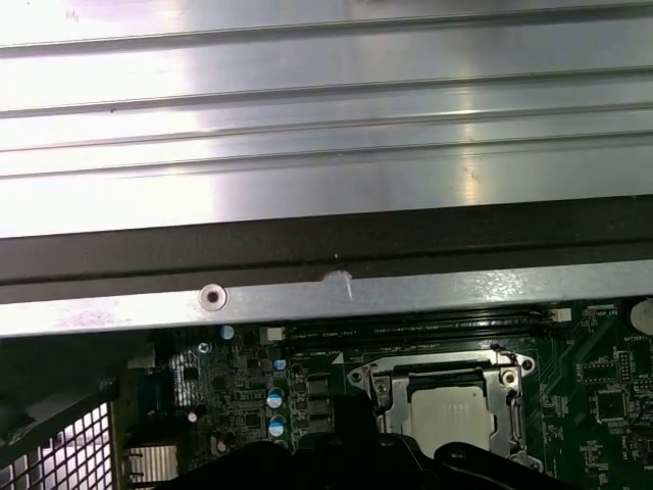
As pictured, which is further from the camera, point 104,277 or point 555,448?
point 555,448

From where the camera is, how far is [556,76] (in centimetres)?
24.0

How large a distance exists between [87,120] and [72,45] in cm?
4.6

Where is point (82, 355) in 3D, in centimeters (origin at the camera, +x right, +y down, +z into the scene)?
(-7.8, 3.4, 12.8)

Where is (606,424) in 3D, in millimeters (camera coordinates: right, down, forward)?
(154, 96, 220)

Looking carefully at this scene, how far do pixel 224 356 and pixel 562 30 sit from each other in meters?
0.276

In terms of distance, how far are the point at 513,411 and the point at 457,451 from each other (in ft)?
0.430

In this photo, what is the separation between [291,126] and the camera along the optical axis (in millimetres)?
241

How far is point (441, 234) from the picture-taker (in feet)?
0.238

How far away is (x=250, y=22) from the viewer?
241 mm

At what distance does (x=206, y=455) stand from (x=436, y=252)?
7.75 inches

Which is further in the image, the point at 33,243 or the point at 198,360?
the point at 198,360

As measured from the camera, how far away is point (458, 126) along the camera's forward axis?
241mm

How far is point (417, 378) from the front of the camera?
0.709 feet

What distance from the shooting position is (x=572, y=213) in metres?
0.073

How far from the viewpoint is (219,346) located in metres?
0.221

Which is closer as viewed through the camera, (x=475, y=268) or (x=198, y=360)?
(x=475, y=268)

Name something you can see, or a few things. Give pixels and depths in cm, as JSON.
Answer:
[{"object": "cpu cover", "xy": [393, 393], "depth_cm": 21.2}]
